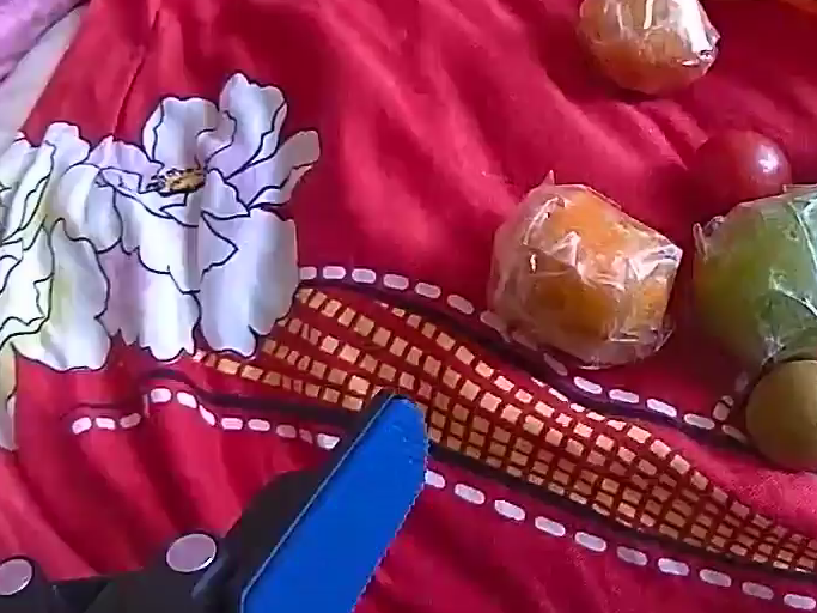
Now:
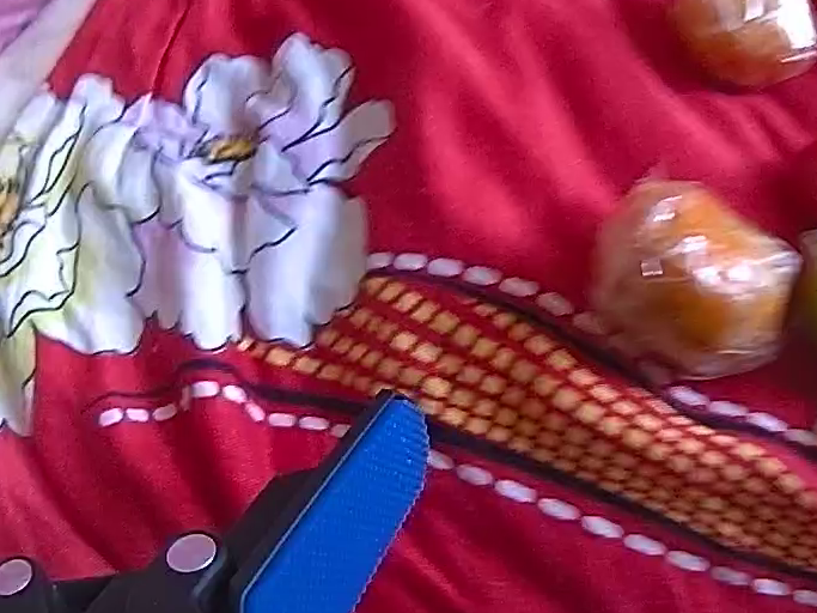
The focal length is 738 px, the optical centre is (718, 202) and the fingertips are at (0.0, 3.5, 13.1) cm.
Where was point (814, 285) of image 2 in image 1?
[699, 275]
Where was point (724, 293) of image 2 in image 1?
[603, 285]
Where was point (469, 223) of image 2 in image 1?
[385, 235]
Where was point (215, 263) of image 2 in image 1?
[170, 285]
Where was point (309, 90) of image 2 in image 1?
[249, 123]
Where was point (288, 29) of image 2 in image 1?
[232, 68]
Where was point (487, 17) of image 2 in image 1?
[405, 45]
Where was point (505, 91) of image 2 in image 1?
[419, 113]
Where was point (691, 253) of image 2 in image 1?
[571, 249]
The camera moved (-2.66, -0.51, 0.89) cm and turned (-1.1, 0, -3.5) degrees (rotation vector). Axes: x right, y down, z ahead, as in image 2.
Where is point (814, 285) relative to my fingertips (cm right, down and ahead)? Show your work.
In image 1: (699, 275)
Lens distortion: small
With the camera's turn undone = (699, 275) rotated by (1.1, 0, 3.5) degrees = (695, 259)
Shift in x = 695 - 814 = -119 px
Pixels from centre = 695 - 718 = -23 px
Depth = (focal length · move right - pixels from centre · move ahead) / shift = (738 · (-2.66) - (-23) · 0.89) / (-119) = (-1963.08 - (-20.47)) / (-119) = -1942.61 / (-119) = 16.3 cm
Right of the camera = (x - centre x) · depth / focal length = (814 - 718) · 16.3 / 738 = 2.1 cm
Down from the camera = (y - centre y) · depth / focal length = (285 - 202) · 16.3 / 738 = 1.8 cm
Offset = (right, down, depth) - fingertips = (2.1, 1.8, 16.3) - (0.0, 3.5, 13.1) = (2.1, -1.7, 3.2) cm
Would the fingertips close on that exact spot? no
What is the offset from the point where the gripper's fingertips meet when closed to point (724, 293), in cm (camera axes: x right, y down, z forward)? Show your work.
In image 1: (603, 285)
Lens distortion: small
With the camera's turn undone = (603, 285) rotated by (1.1, 0, 3.5) degrees = (599, 264)
Shift in x = 599 - 724 = -125 px
Pixels from centre = 599 - 718 = -119 px
Depth = (focal length · move right - pixels from centre · move ahead) / shift = (738 · (-2.66) - (-119) · 0.89) / (-125) = (-1963.08 - (-105.91)) / (-125) = -1857.17 / (-125) = 14.9 cm
Right of the camera = (x - centre x) · depth / focal length = (724 - 718) · 14.9 / 738 = 0.1 cm
Down from the camera = (y - centre y) · depth / focal length = (293 - 202) · 14.9 / 738 = 1.8 cm
Offset = (right, down, depth) - fingertips = (0.1, 1.8, 14.9) - (0.0, 3.5, 13.1) = (0.1, -1.7, 1.8) cm
Would the fingertips close on that exact spot? no
